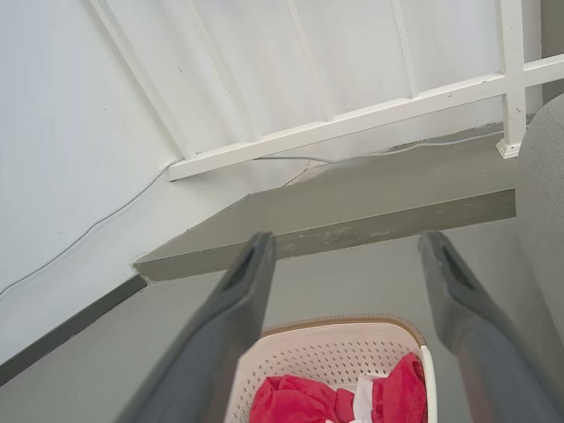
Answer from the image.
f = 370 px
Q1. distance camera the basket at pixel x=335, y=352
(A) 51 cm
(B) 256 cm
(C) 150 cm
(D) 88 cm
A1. (A)

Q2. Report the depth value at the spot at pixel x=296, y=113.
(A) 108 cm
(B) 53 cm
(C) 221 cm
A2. (A)

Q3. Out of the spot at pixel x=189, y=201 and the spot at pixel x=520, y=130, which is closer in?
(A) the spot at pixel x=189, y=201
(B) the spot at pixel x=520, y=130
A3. (B)

